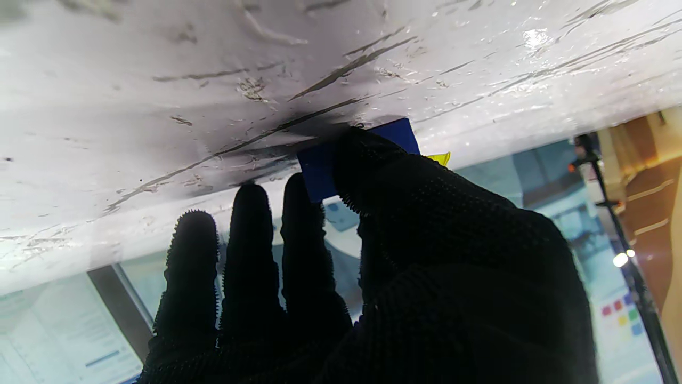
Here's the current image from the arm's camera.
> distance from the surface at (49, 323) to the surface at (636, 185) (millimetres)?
I'd say 1739 mm.
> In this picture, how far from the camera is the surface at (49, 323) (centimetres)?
Roughly 44.6 cm from the viewpoint.
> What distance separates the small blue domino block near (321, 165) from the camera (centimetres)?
The depth is 9.0 cm.
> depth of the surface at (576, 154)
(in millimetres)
Depth: 972 mm.
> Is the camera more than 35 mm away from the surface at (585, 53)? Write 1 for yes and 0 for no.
1
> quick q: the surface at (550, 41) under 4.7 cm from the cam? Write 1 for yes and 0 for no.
0
